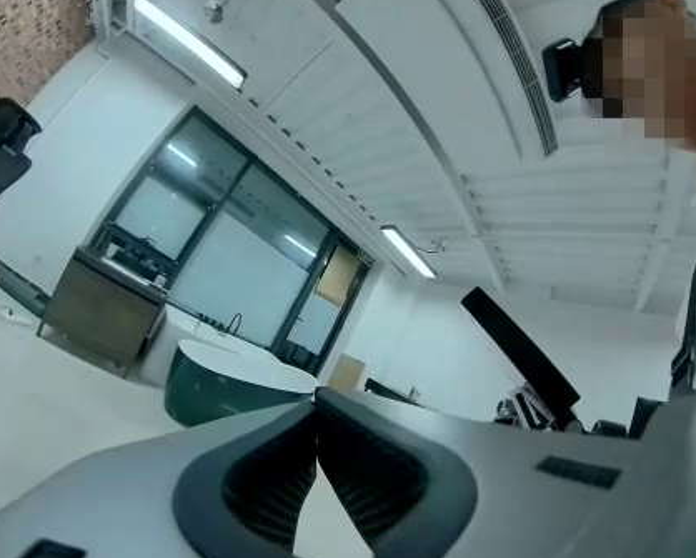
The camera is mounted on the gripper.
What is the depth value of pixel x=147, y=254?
2.11 m.
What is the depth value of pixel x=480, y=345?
3.22 m.
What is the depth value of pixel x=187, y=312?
2.53 m.
